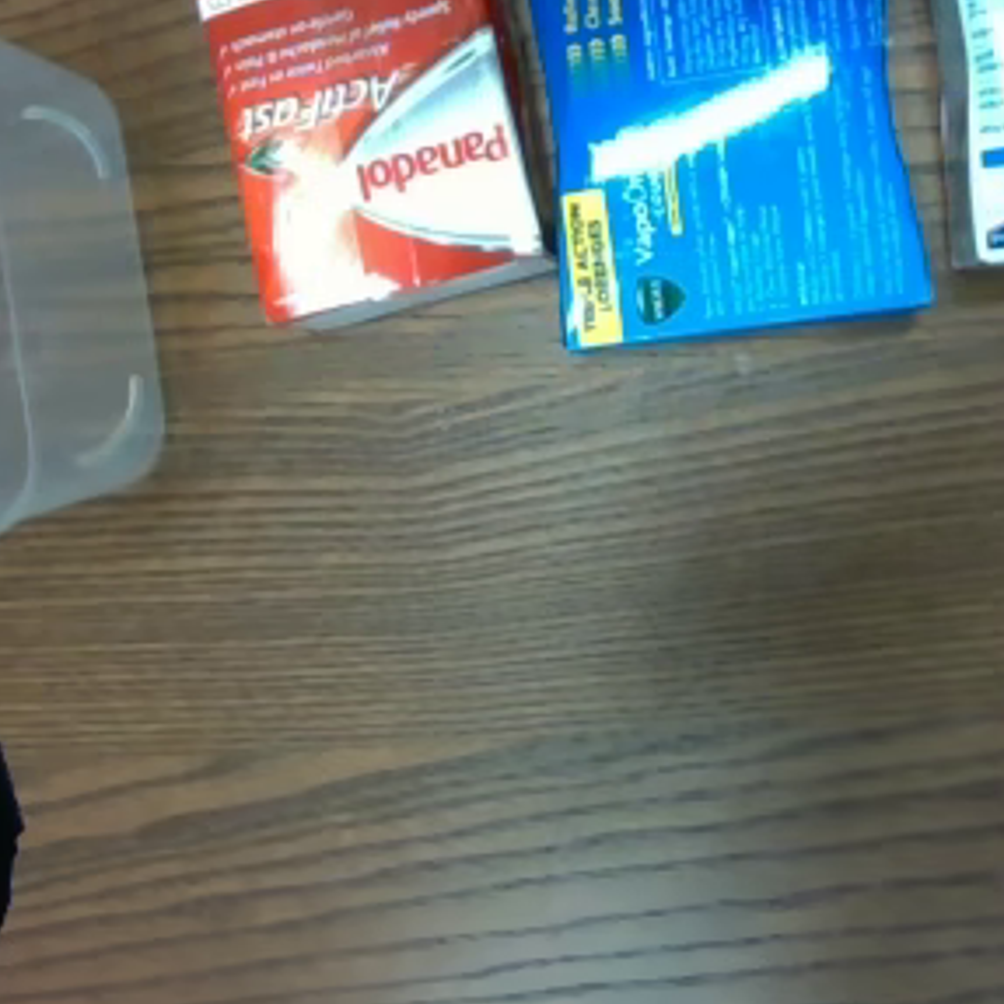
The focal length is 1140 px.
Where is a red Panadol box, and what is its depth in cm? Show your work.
Location: (355, 29)
Edge pixels: (236, 145), (513, 85)
Size in pixels = sqrt((513 - 236)^2 + (145 - 85)^2) = 283 px
Physical size: about 6.8 cm
Depth = focal length * physical size / size in pixels = 1140 * 6.8 / 283 = 27.4 cm
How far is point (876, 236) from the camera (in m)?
0.245
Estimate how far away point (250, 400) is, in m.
0.307
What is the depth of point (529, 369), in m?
0.292
